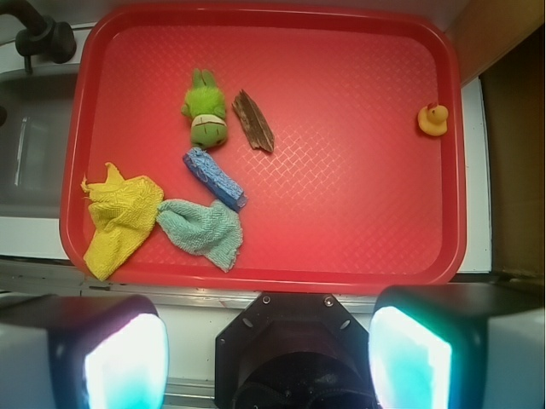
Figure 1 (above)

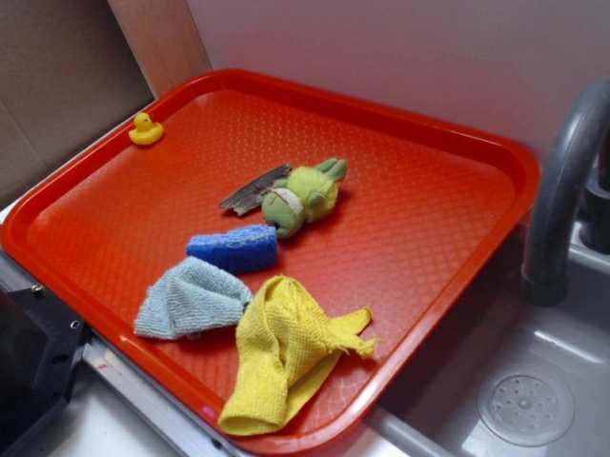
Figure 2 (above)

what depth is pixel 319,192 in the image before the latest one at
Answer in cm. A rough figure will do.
Around 28 cm.
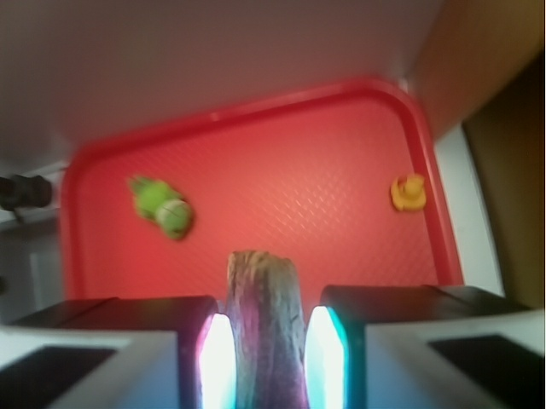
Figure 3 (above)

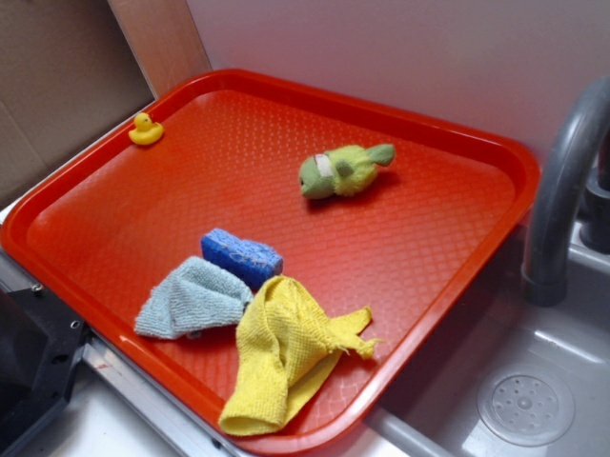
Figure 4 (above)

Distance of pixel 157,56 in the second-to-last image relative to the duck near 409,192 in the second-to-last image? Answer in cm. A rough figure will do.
Best guess: 23 cm.
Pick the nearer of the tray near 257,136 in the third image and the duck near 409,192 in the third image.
The duck, by the look of it.
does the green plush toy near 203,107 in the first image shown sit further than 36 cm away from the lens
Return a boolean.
False
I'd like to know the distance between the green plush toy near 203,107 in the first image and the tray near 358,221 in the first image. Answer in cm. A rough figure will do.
Around 19 cm.
